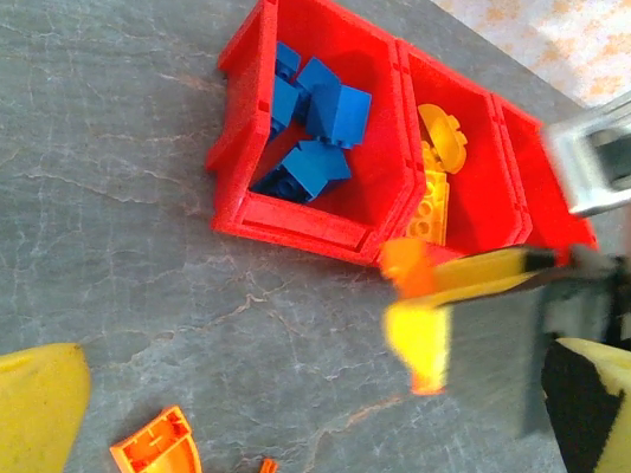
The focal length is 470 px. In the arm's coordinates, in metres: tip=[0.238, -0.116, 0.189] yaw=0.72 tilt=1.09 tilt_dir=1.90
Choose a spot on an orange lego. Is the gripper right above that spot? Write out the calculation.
Orange lego: pixel (163, 448)
Spot straight below the gripper: (96, 415)
Error right in the image ≈ 0.031 m
Error up in the image ≈ -0.014 m
Image right, in the arm's axes = (cos(yaw), sin(yaw)) = (cos(0.72), sin(0.72)) = (0.752, 0.659)
Image up, in the arm's axes = (-sin(yaw), cos(yaw)) = (-0.659, 0.752)
Move = error right * image right + error up * image up = 0.031 * (0.752, 0.659) + (-0.014) * (-0.659, 0.752) = (0.033, 0.010) m
New position = tip + move = (0.238, -0.116) + (0.033, 0.010) = (0.271, -0.106) m
Length of the move = sqrt(0.033^2 + 0.010^2) = 0.034 m
Lined up (within 0.02 m)? 0.034 >= 0.02, so no
